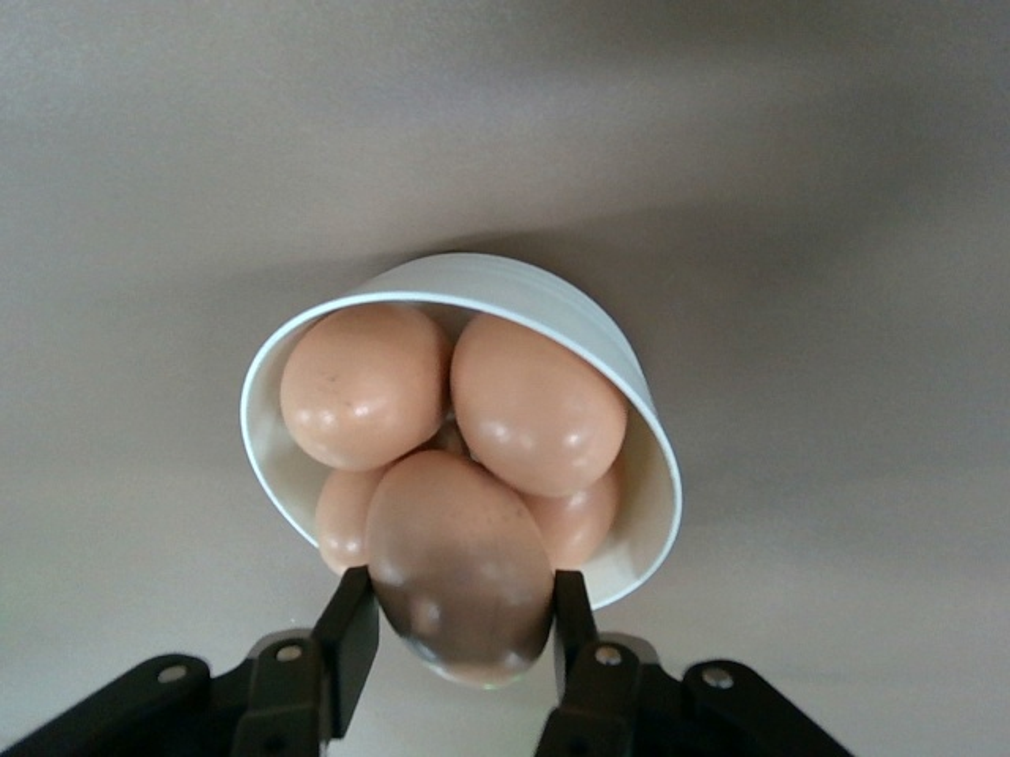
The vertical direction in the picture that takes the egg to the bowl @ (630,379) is up.
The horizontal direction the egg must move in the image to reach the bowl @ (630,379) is right.
